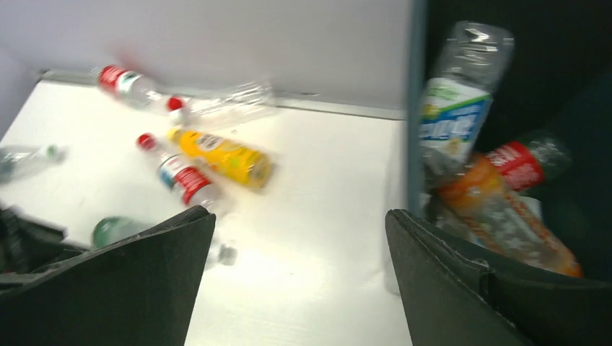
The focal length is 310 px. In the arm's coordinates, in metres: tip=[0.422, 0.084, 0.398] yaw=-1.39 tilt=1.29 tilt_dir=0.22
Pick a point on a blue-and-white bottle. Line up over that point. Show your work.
Blue-and-white bottle: at (453, 115)
Spot straight below the gripper: (325, 279)
Error right in the image: about 0.138 m
Error up in the image: about 0.133 m
Image right, in the arm's axes = (cos(yaw), sin(yaw)) = (cos(-1.39), sin(-1.39)) = (0.180, -0.984)
Image up, in the arm's axes = (-sin(yaw), cos(yaw)) = (0.984, 0.180)
Move = error right * image right + error up * image up = 0.138 * (0.180, -0.984) + 0.133 * (0.984, 0.180) = (0.156, -0.112) m
Goal = tip + move = (0.422, 0.084) + (0.156, -0.112) = (0.578, -0.028) m
Length of the move = sqrt(0.156^2 + (-0.112)^2) = 0.192 m
Lined up to begin with (within 0.02 m)? 0.192 >= 0.02, so no
